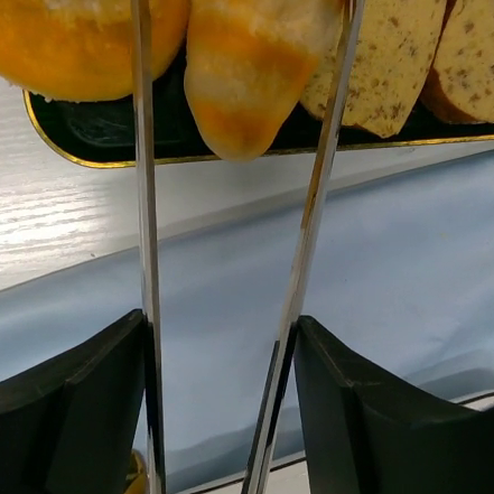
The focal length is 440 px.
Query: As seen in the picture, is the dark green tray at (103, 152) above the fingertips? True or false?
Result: True.
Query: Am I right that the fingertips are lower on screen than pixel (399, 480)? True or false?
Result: False.
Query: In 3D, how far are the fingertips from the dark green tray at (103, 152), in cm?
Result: 10.6 cm.
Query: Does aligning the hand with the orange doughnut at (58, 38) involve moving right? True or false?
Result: False.
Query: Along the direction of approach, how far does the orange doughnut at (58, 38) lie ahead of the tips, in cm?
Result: 8.1 cm.
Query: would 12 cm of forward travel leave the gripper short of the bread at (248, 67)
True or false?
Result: False.
